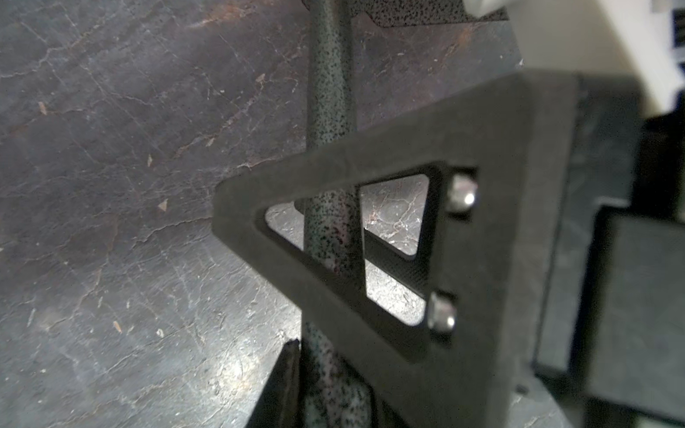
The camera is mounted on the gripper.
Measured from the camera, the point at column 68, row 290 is 15 cm away.
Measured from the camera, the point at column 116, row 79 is 15 cm away.
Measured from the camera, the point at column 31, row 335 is 15 cm away.
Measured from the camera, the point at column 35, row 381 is 15 cm away.
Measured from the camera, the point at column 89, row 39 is 15 cm away.
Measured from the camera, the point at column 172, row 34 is 16 cm away.
